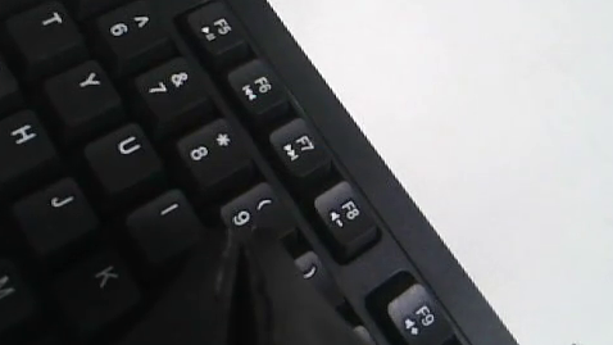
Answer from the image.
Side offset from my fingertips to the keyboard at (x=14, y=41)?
2.1 in to the left
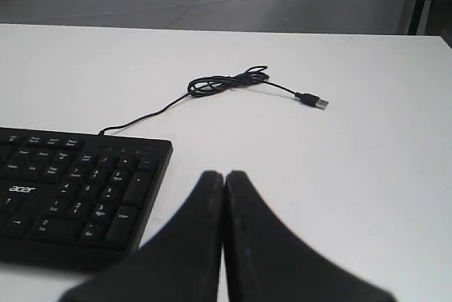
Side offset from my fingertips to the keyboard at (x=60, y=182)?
5.5 in to the left
